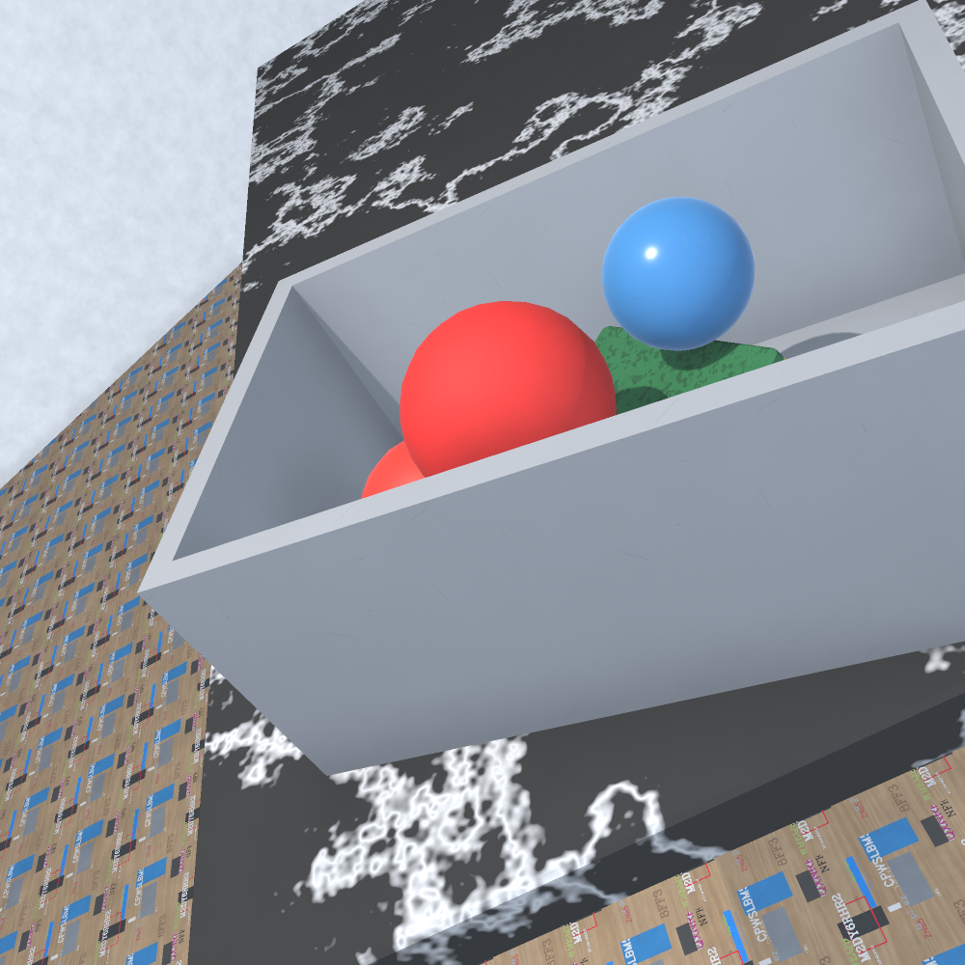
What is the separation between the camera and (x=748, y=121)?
431 millimetres

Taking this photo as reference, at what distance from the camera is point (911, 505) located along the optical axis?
31.0 centimetres

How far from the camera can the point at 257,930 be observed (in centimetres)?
40.3

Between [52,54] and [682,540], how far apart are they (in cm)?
356.3

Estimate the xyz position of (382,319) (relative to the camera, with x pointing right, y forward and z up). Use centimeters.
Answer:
(-4.8, 51.6, 7.8)

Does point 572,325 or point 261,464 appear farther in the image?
point 261,464

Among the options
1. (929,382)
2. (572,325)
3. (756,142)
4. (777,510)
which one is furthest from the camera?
(756,142)

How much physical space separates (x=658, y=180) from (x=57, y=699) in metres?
2.275

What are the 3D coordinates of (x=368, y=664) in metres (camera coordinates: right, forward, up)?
(-0.041, 0.389, -0.065)

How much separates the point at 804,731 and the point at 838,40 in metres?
0.260

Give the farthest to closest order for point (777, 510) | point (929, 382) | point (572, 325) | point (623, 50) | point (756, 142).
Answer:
point (623, 50) → point (756, 142) → point (572, 325) → point (777, 510) → point (929, 382)

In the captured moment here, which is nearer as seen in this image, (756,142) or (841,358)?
(841,358)

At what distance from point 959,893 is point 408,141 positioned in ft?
3.260

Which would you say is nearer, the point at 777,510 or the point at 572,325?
the point at 777,510

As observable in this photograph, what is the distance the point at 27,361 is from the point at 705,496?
3485 millimetres

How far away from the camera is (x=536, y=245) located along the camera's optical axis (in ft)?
1.574

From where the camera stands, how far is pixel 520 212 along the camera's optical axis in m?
0.470

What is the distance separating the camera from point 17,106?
329.0 cm

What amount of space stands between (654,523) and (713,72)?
0.522 m

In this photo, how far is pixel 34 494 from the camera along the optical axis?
327.9cm

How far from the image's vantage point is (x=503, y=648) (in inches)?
14.74

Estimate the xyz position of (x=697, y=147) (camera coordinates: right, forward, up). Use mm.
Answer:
(87, 441, 137)

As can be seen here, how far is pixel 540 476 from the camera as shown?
31.8 centimetres
